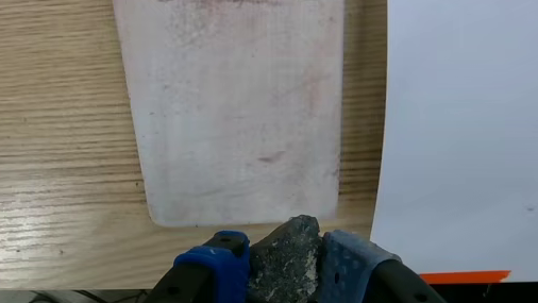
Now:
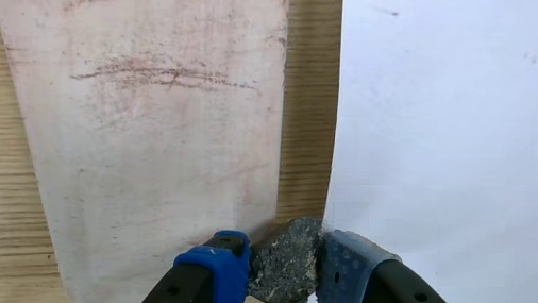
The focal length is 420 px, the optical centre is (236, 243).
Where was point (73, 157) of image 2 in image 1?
[159, 75]
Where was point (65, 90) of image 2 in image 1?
[153, 13]
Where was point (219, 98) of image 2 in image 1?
[284, 11]
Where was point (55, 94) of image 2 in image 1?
[145, 17]
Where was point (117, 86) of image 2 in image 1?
[196, 6]
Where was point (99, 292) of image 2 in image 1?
[179, 210]
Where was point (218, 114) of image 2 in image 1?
[283, 27]
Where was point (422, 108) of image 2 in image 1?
[486, 9]
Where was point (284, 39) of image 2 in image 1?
out of view
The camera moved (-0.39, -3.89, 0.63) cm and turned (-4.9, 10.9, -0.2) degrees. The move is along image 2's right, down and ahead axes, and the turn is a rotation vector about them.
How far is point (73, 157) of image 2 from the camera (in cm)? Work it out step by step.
Same point in image 1: (159, 75)
Lens distortion: small
Without the rotation = (159, 75) rotated by (4.9, -10.9, 0.2) degrees = (68, 20)
Shift in y = 20 − 157 = -137 px
Pixels from centre = 20 − 243 = -223 px
Depth = (focal length × move down − pixels from centre × move ahead) / shift = (420 × (-3.89) − (-223) × 0.63) / (-137) = (-1633.8 − (-140.49)) / (-137) = -1493.31 / (-137) = 10.9 cm
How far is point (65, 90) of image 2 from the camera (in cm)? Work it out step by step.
Same point in image 1: (153, 13)
Lens distortion: small
Without the rotation = (153, 13) rotated by (4.9, -10.9, 0.2) degrees = (59, -53)
Shift in y = -53 − 90 = -143 px
Pixels from centre = -53 − 243 = -296 px
Depth = (focal length × move down − pixels from centre × move ahead) / shift = (420 × (-3.89) − (-296) × 0.63) / (-143) = (-1633.8 − (-186.48)) / (-143) = -1447.32 / (-143) = 10.1 cm
